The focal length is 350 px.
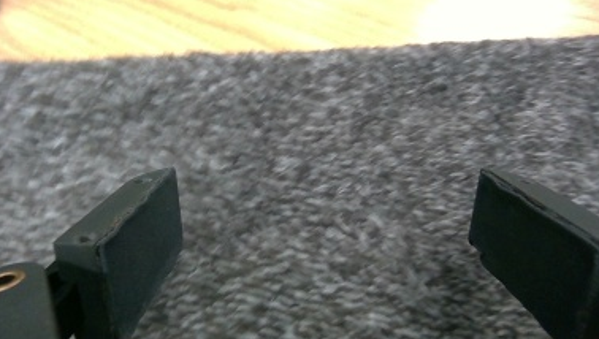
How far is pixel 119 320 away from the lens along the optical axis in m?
0.064

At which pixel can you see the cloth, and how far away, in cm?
[319,130], 13.5 cm

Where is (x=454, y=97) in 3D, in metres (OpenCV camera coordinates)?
(0.066, -0.031, 0.147)

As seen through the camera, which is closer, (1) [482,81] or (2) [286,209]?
(2) [286,209]

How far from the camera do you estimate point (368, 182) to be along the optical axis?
0.124 meters

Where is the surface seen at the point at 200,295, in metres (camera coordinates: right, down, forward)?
(-0.030, 0.038, 0.103)

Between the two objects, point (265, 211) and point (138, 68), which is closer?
point (265, 211)

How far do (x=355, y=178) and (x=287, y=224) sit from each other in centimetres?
3.0

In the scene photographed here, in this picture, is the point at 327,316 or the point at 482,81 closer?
the point at 327,316

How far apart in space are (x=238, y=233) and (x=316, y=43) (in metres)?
0.098

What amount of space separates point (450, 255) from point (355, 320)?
0.036 meters

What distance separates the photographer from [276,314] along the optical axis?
101 millimetres

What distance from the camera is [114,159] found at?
0.126 meters

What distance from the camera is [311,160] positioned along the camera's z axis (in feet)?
0.421

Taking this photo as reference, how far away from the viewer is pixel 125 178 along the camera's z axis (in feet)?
0.378

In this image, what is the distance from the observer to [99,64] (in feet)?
0.490

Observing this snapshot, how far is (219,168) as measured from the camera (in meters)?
0.125

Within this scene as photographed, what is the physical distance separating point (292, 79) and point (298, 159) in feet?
0.133
